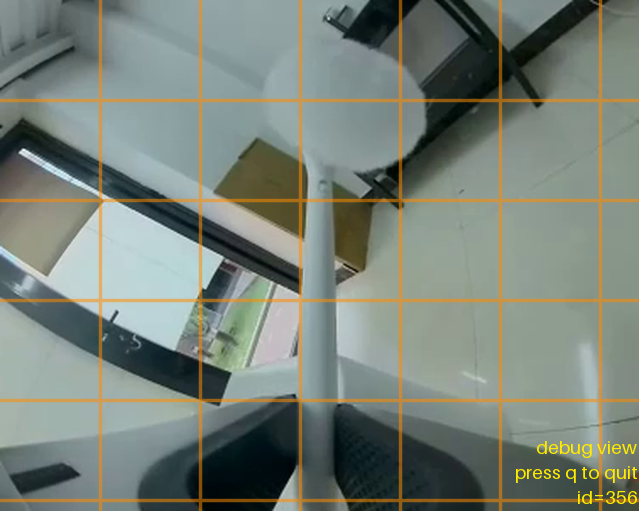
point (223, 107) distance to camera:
159 centimetres
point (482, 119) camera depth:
126 centimetres
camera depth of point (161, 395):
110 centimetres
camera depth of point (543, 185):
76 centimetres
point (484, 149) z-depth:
115 centimetres
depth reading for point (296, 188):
169 centimetres
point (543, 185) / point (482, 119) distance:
74 centimetres
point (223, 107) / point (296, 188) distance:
77 centimetres
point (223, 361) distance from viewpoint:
141 centimetres
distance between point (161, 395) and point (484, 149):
212 centimetres
